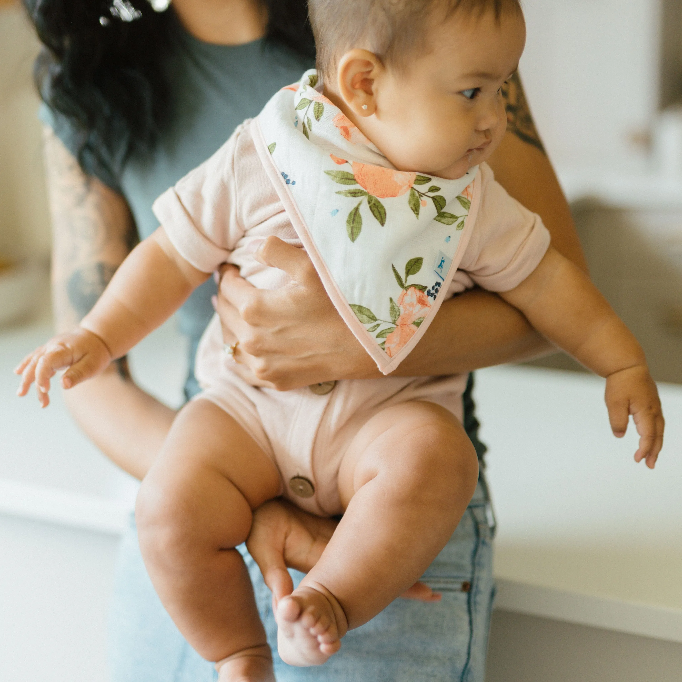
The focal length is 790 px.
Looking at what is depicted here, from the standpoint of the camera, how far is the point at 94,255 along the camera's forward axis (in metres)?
1.05

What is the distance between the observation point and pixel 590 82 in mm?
2688

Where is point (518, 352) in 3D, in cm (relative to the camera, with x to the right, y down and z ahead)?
(19, 1, 83)

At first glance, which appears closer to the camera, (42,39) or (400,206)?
(400,206)

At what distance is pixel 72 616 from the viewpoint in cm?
118

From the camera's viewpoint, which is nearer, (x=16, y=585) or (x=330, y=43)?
(x=330, y=43)

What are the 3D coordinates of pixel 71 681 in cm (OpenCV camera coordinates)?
(-39, 49, 114)

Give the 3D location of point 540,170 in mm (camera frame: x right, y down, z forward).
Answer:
(227, -194, 893)

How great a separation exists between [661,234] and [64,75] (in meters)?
1.90

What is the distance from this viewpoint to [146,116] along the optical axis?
94 centimetres

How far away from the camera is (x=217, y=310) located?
2.67ft

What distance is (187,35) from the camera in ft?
3.10

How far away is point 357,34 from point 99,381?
2.08ft

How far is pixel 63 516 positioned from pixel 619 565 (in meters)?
0.79

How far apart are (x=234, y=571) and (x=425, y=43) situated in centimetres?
47

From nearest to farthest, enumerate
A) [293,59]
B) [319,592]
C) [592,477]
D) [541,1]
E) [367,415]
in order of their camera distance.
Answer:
[319,592], [367,415], [293,59], [592,477], [541,1]

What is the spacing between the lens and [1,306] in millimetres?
1938

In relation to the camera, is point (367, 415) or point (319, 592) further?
point (367, 415)

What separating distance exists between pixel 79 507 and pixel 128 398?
0.23m

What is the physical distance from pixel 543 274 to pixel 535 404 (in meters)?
0.65

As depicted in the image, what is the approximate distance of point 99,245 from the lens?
1053mm

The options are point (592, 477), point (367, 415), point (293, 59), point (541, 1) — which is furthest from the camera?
point (541, 1)

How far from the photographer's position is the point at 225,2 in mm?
915
